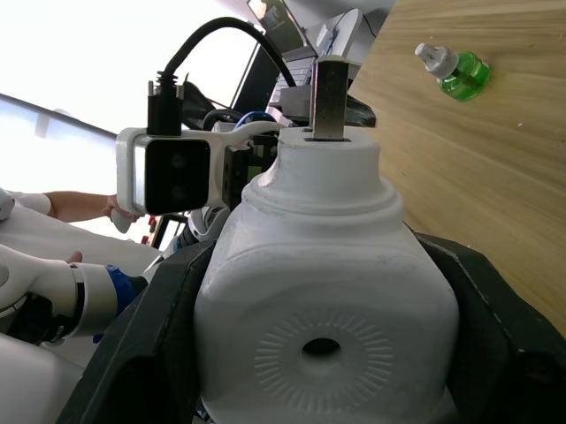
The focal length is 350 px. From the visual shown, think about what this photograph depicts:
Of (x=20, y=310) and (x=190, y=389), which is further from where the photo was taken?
(x=20, y=310)

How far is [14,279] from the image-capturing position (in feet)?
0.877

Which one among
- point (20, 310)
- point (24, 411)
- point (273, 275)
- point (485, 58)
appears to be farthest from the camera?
point (485, 58)

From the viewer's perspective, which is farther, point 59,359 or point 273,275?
point 59,359

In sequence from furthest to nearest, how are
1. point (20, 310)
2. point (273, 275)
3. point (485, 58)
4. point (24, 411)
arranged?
point (485, 58) > point (20, 310) > point (24, 411) > point (273, 275)

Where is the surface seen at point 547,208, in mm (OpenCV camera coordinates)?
(204, -1, 262)

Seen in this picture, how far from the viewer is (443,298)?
0.067 m

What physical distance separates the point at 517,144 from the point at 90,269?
0.406 meters

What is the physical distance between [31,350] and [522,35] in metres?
0.503

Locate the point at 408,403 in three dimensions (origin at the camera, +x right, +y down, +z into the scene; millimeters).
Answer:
(28, 44, 77)

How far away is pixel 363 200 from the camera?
0.237ft

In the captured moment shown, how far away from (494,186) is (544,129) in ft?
0.195

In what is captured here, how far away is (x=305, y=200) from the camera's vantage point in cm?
7.2

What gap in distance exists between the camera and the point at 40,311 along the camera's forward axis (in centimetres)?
27.6

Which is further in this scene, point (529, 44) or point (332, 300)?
point (529, 44)

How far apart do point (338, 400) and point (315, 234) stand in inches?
1.59

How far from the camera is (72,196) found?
39.31 inches

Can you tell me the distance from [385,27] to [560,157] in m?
0.453

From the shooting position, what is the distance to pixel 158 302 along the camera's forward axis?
0.219 feet

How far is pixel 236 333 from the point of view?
0.230 feet

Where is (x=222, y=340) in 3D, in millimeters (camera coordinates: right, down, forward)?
(-13, 27, 71)

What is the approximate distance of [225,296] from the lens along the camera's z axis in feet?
0.220

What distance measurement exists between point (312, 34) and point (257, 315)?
1.138 metres
